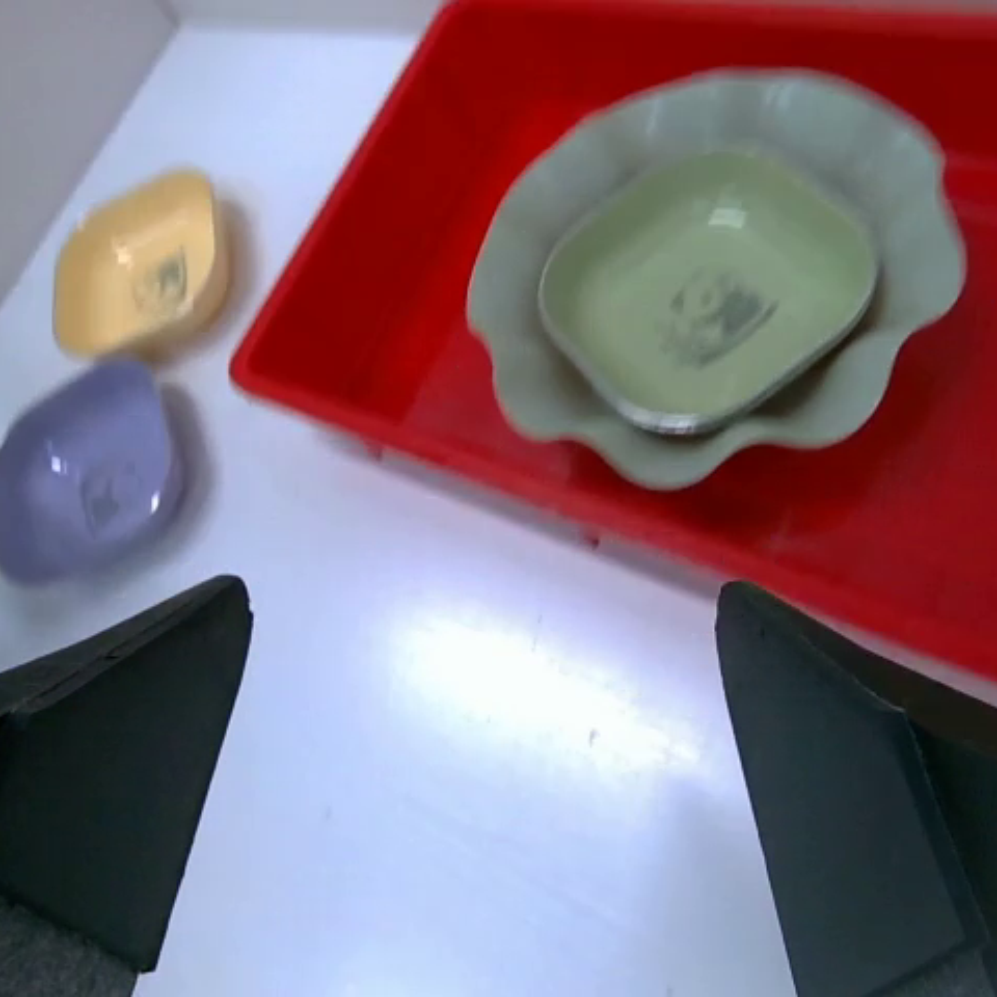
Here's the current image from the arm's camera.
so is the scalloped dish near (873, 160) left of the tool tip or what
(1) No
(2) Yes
(1)
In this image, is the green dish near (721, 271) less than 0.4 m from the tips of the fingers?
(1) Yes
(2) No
(1)
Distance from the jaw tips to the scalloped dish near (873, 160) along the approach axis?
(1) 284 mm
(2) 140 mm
(1)
